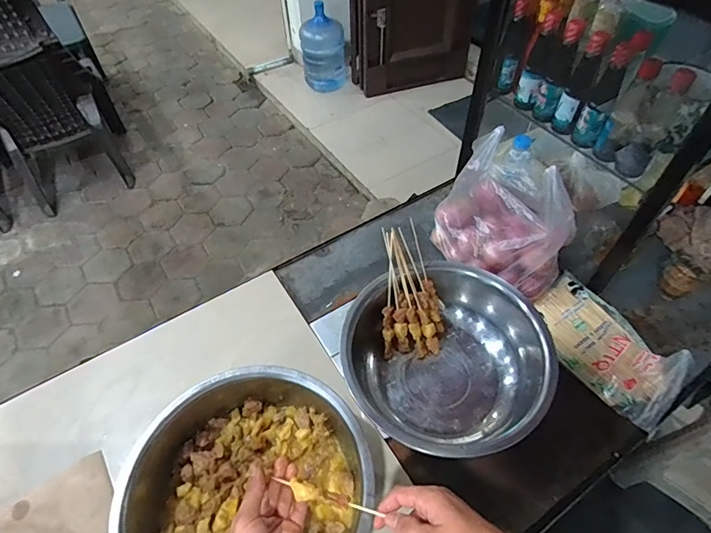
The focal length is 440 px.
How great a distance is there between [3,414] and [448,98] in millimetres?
2407

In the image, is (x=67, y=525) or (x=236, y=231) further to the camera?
(x=236, y=231)

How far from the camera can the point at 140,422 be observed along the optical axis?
698 mm

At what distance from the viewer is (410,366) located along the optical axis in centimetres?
73.2

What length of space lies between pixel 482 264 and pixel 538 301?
0.385 ft

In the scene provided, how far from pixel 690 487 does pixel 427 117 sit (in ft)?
6.661

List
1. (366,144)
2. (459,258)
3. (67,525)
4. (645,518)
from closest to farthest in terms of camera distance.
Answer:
(67,525) < (459,258) < (645,518) < (366,144)

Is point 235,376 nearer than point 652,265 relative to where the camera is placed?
Yes

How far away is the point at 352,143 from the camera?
238.0cm

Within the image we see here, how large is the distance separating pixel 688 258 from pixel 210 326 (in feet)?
2.973

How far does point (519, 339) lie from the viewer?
68.9 cm

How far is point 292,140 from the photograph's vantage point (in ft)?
8.122

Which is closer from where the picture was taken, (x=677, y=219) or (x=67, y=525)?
(x=67, y=525)

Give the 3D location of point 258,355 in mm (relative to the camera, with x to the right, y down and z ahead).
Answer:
(-170, 154, 771)

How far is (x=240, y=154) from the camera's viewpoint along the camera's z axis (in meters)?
2.459

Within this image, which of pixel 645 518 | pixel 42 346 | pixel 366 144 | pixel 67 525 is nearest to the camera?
pixel 67 525

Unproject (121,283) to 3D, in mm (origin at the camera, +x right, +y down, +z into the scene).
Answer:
(-1049, 72, 1962)

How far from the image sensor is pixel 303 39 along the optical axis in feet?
8.164

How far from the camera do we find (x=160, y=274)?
197.6cm

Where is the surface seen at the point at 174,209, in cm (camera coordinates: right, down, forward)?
(-93.5, -29.8, 224.1)

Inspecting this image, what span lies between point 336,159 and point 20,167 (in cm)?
150.2

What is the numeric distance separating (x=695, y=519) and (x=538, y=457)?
1.065 metres

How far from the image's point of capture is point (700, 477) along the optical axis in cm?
141.4
